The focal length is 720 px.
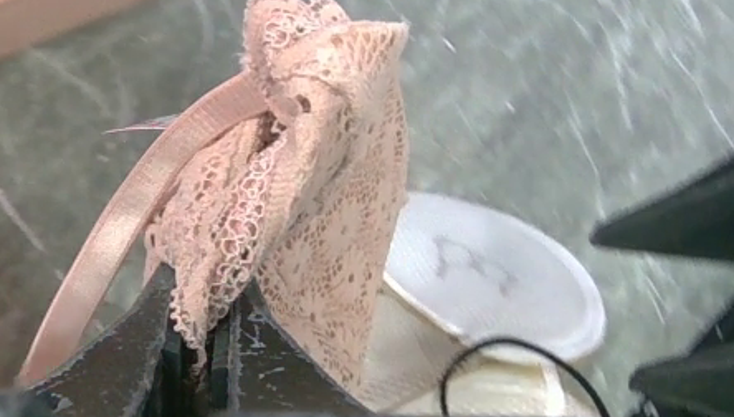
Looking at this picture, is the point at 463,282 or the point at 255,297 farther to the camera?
the point at 463,282

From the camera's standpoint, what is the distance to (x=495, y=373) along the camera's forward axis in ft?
1.290

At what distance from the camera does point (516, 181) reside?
55.5 centimetres

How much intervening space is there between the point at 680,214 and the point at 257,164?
0.291 m

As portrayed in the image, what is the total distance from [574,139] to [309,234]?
0.482 meters

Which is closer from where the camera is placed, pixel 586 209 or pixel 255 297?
pixel 255 297

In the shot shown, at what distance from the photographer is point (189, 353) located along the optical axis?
0.305ft

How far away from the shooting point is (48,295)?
43.0cm

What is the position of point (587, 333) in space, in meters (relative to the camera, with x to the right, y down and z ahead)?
(0.124, 0.071, 0.438)

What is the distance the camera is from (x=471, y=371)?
1.277 feet

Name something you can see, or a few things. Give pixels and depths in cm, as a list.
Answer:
- bra (313,162): 11.8 cm

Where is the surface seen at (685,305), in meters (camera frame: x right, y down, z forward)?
(0.227, 0.070, 0.565)

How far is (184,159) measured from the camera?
0.131 metres

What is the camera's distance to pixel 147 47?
49.9cm

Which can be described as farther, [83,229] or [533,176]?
[533,176]

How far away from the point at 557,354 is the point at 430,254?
92mm

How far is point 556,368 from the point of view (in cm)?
40.8
